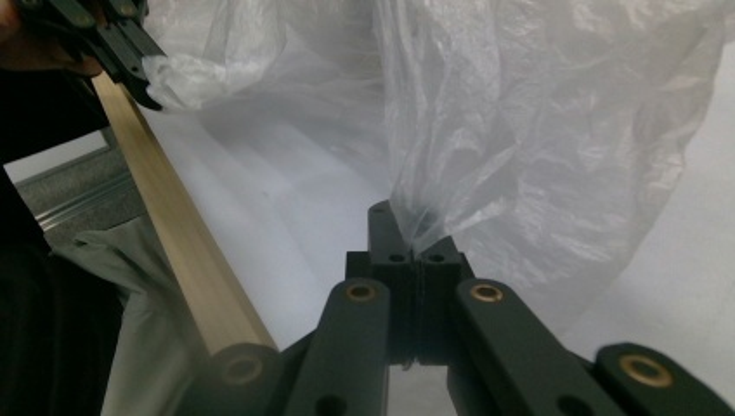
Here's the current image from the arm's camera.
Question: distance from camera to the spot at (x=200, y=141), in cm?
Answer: roughly 26.7 cm

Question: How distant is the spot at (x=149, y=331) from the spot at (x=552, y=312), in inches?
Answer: roughly 10.3 in

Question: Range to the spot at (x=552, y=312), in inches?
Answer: roughly 5.7 in

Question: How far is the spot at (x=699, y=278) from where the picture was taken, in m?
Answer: roughly 0.164 m

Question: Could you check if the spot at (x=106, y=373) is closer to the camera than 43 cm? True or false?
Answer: true

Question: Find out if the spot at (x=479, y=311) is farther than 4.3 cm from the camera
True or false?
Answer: true

